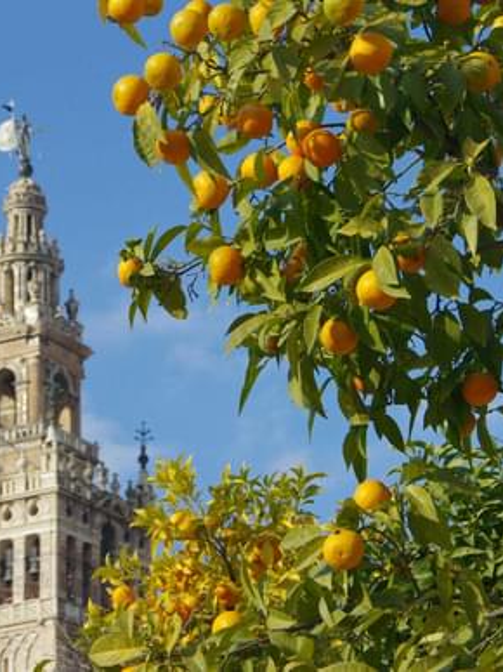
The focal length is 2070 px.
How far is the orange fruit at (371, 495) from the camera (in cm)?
748.0
